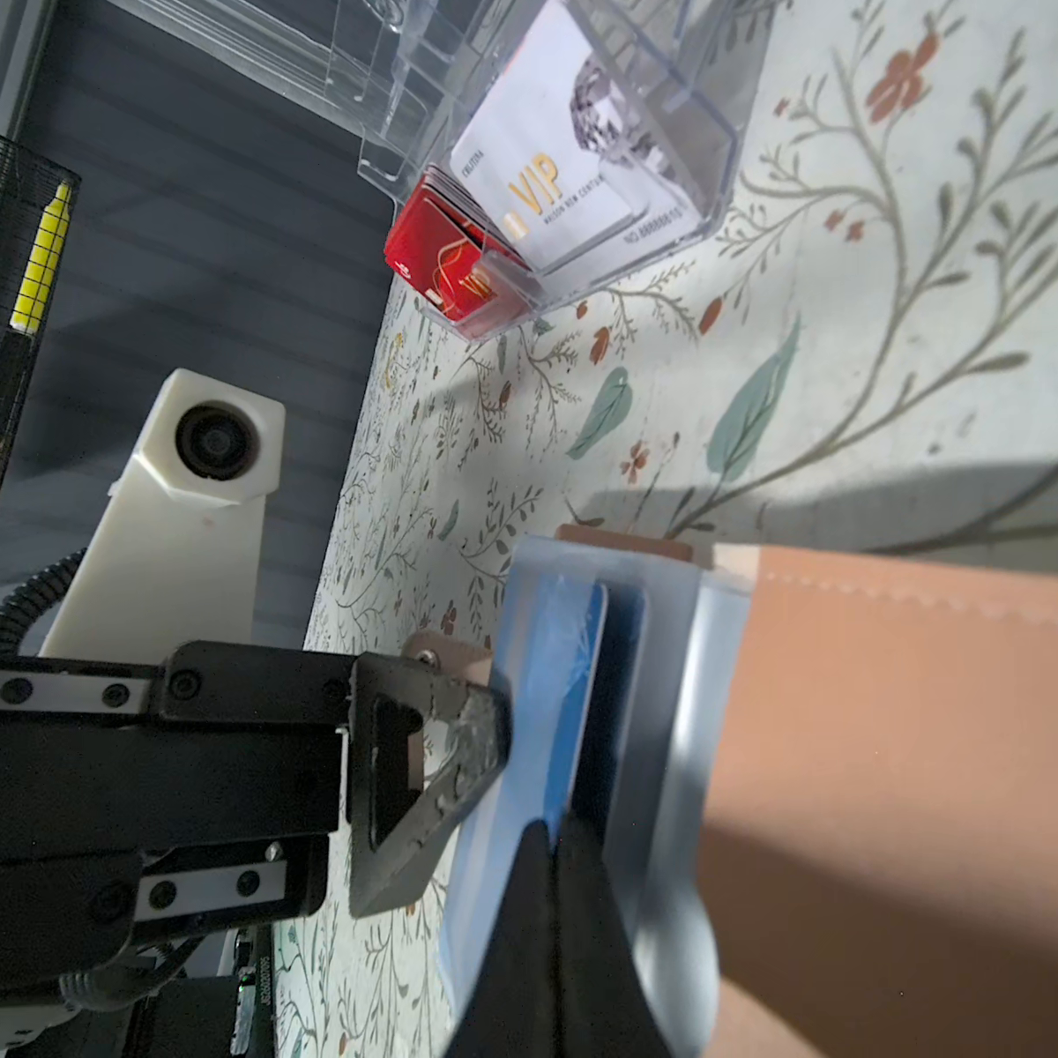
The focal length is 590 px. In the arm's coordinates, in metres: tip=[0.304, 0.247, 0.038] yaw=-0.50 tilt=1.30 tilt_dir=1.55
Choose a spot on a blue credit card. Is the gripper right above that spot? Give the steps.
Blue credit card: pixel (561, 677)
Going straight down, the gripper lands at: (636, 858)
Gap right in the image: about -0.002 m
Gap up in the image: about 0.029 m
Image right, in the arm's axes = (cos(yaw), sin(yaw)) = (cos(-0.50), sin(-0.50)) = (0.878, -0.479)
Image up, in the arm's axes = (-sin(yaw), cos(yaw)) = (0.479, 0.878)
Move = gap right * image right + gap up * image up = -0.002 * (0.878, -0.479) + 0.029 * (0.479, 0.878) = (0.012, 0.026) m
Target = tip + move = (0.304, 0.247) + (0.012, 0.026) = (0.316, 0.273) m
Distance to move = sqrt(0.012^2 + 0.026^2) = 0.029 m
Lined up (within 0.02 m)? 0.029 >= 0.02, so no
